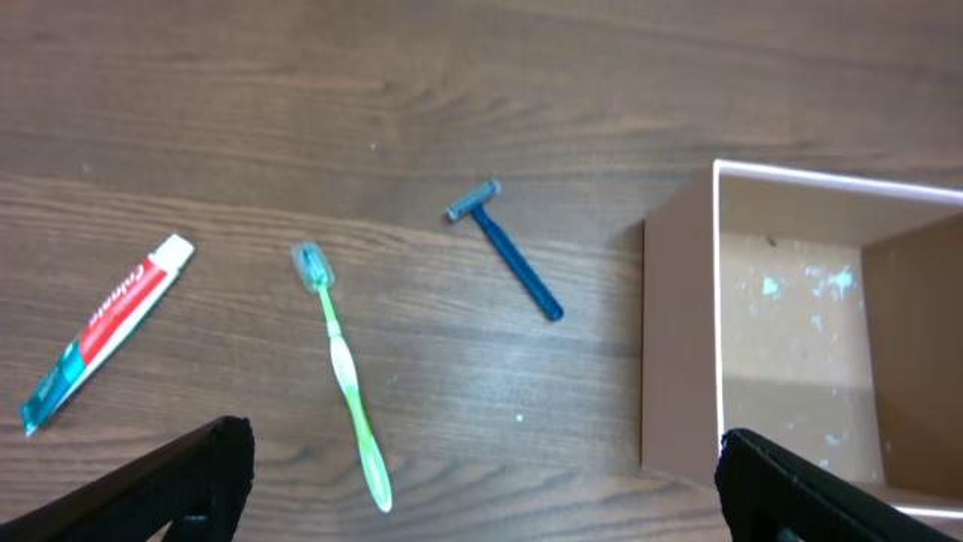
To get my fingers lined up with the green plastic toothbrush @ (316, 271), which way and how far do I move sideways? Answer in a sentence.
To be in line with the green plastic toothbrush @ (316, 271), the fingertips should slide 0.112 m to the left.
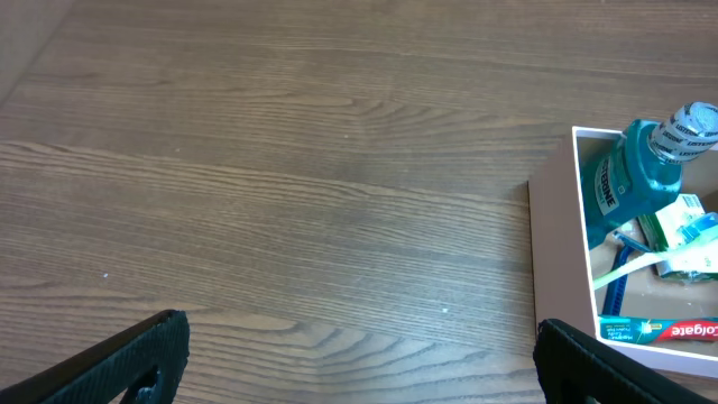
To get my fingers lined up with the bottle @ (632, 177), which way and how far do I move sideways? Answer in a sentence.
To be in line with the bottle @ (632, 177), the fingertips should slide 0.211 m to the right.
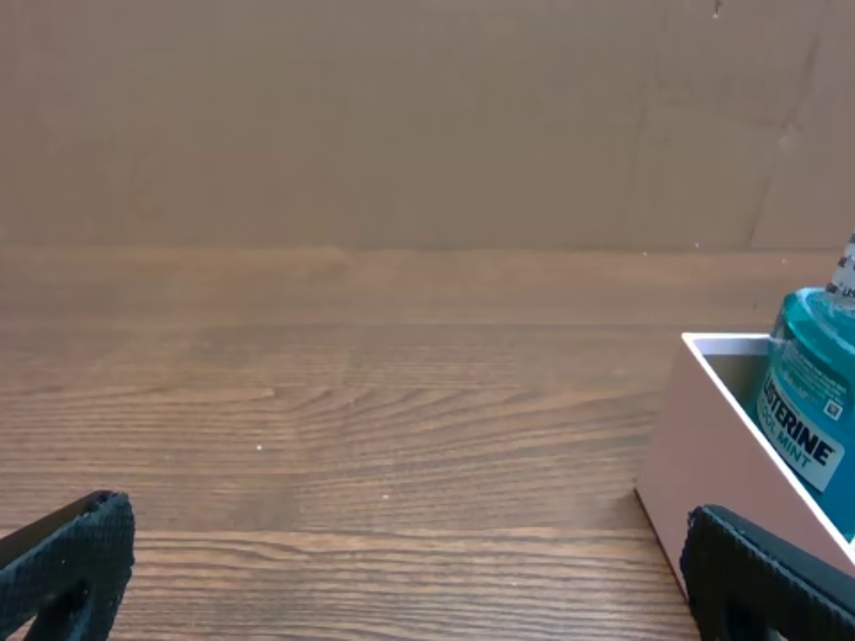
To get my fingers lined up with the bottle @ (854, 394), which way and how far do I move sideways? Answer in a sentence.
To be in line with the bottle @ (854, 394), the fingertips should slide 0.163 m to the right.
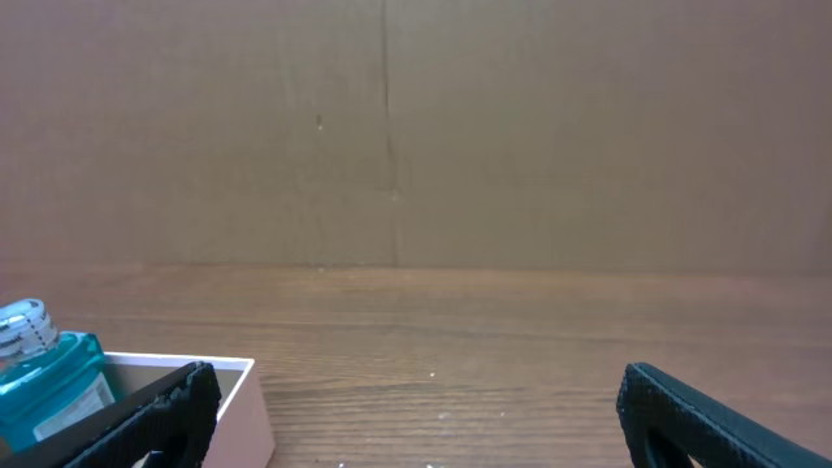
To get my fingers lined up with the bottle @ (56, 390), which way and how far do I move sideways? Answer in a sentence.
To be in line with the bottle @ (56, 390), the fingertips should slide 0.253 m to the left.
